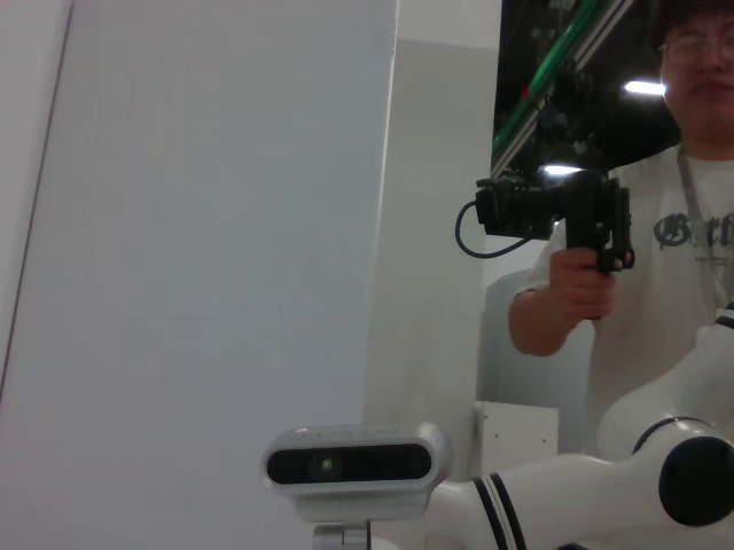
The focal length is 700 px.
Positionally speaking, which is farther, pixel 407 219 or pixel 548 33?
pixel 548 33

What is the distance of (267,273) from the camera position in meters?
0.787

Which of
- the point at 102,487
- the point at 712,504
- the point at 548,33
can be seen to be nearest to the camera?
the point at 712,504

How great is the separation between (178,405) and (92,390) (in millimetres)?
93

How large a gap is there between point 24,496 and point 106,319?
7.89 inches

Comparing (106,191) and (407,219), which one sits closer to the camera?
(106,191)

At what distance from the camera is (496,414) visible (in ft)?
5.941

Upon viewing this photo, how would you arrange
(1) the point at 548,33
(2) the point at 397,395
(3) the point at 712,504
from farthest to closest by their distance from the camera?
1. (1) the point at 548,33
2. (2) the point at 397,395
3. (3) the point at 712,504

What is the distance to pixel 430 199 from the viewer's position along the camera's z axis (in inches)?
79.29

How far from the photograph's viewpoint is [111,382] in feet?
2.489

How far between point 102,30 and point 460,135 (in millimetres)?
1372

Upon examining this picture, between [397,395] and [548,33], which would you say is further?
[548,33]

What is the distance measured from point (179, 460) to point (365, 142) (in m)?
0.413

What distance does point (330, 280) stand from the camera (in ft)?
2.593

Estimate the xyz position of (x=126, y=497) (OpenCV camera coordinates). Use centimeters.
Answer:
(-24.4, 23.1, 74.1)

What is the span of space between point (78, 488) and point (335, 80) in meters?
0.537

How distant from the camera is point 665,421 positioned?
0.494 m

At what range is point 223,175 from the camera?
80.4 cm

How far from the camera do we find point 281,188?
0.806 m

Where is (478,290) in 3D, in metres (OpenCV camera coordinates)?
(0.340, 0.034, 1.984)

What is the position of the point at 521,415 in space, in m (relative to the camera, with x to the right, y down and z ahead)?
(0.418, 0.354, 1.809)

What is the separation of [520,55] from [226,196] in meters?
3.770

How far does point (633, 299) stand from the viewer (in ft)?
3.194
